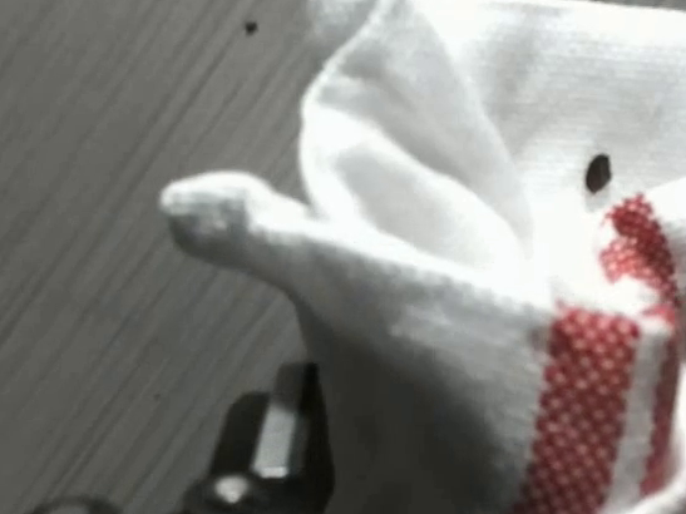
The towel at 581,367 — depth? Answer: Around 12.8 cm.
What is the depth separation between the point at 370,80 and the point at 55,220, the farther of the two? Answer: Something like 2.4 cm.
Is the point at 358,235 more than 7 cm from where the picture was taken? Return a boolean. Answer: True
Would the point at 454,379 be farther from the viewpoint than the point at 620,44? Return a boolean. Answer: False
